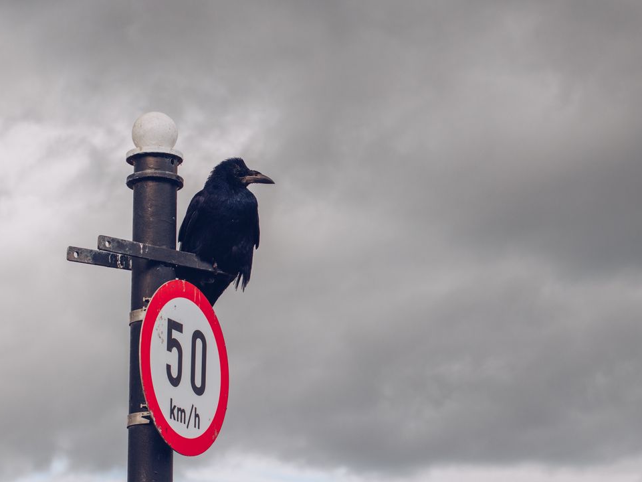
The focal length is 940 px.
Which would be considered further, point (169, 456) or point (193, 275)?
point (193, 275)

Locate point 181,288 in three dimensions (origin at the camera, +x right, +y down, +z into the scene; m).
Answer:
(-0.67, 0.23, 4.55)

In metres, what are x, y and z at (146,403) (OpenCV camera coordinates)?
(-0.77, 0.72, 4.18)

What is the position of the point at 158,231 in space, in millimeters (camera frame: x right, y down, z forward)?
(-792, -47, 4597)

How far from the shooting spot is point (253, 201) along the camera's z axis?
8434 mm

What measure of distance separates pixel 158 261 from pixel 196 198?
3594 millimetres

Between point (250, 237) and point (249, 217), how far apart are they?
1.25 ft

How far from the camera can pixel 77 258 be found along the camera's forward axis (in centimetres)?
426

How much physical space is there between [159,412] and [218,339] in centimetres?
74

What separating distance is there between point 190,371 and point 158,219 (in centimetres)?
75

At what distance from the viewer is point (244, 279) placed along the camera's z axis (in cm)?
772

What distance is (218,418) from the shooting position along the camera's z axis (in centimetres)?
470

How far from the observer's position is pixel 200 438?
4486 mm

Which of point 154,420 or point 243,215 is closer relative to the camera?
point 154,420

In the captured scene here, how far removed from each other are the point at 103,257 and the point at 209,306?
68cm

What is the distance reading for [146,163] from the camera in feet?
15.5

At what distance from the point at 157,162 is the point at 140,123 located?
0.87 feet

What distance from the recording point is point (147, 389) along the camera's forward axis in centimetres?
417

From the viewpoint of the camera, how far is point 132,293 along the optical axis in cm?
458

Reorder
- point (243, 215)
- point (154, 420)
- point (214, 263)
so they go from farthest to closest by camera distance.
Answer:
point (243, 215) > point (214, 263) > point (154, 420)

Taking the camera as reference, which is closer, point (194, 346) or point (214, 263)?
point (194, 346)

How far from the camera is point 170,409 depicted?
431cm

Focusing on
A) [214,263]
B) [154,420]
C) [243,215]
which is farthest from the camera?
[243,215]
